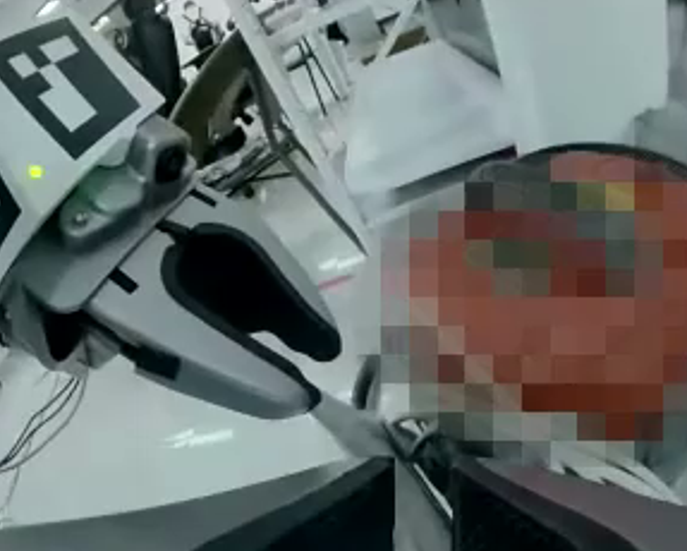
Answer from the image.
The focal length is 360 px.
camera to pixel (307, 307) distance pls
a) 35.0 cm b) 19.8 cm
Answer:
b
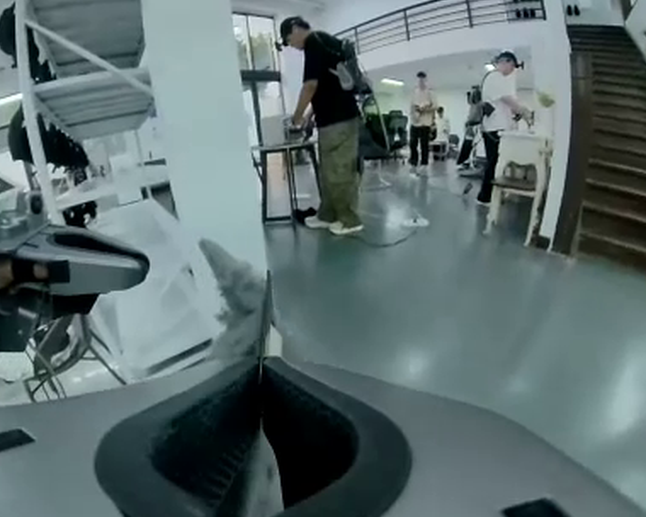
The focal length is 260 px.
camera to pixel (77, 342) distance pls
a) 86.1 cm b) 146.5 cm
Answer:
a
